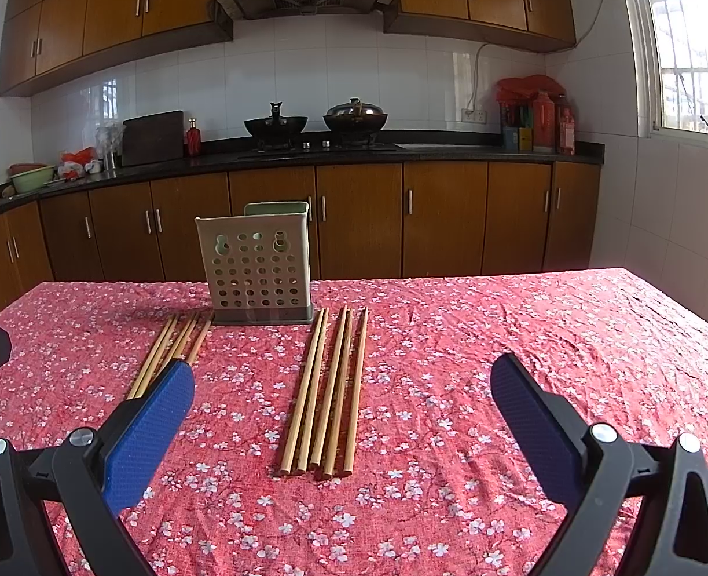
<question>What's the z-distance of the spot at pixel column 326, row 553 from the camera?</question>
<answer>The spot at pixel column 326, row 553 sits about 18 cm away.</answer>
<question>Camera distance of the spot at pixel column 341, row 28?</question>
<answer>Somewhere near 164 cm.</answer>
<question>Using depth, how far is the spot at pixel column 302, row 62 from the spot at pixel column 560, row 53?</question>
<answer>It comes to 162 cm.</answer>
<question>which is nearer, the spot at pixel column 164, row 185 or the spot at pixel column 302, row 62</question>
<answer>The closer one is the spot at pixel column 164, row 185.</answer>
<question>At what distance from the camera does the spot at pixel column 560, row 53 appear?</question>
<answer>Looks like 161 cm.</answer>
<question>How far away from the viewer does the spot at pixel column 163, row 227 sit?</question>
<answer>It's roughly 145 cm from the lens.</answer>
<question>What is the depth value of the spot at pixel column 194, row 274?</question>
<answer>Estimated at 156 cm.</answer>
